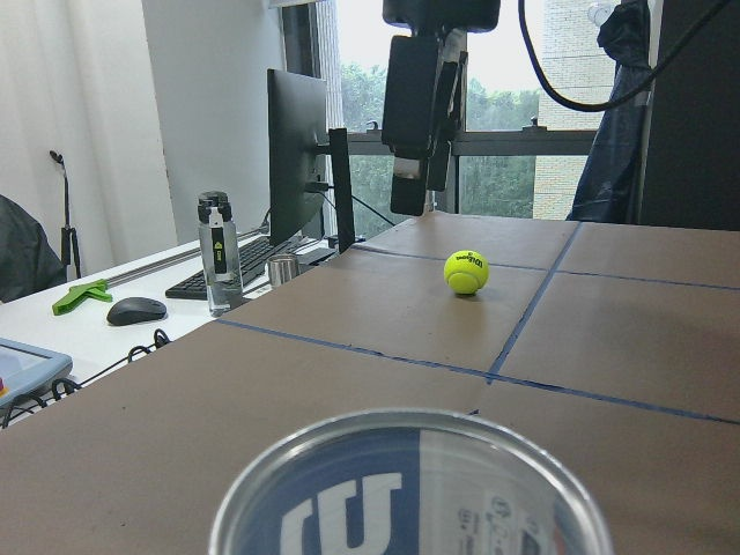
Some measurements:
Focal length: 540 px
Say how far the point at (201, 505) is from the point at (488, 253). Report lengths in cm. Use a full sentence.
The vector from the point at (201, 505) to the point at (488, 253) has a length of 75.9 cm.
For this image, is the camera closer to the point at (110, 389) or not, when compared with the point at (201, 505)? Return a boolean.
false
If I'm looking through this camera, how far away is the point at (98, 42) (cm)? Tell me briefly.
The point at (98, 42) is at a depth of 216.3 cm.
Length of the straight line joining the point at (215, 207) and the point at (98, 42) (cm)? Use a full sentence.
The 3D distance between the point at (215, 207) and the point at (98, 42) comes to 165.8 cm.
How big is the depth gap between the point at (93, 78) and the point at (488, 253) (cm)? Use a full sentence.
Relative to the camera, the point at (93, 78) is deeper than the point at (488, 253) by 118.2 cm.
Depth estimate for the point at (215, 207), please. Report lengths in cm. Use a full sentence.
In camera coordinates, the point at (215, 207) has a depth of 98.1 cm.
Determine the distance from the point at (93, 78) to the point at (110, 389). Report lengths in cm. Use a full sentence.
The distance from the point at (93, 78) to the point at (110, 389) is 208.3 cm.
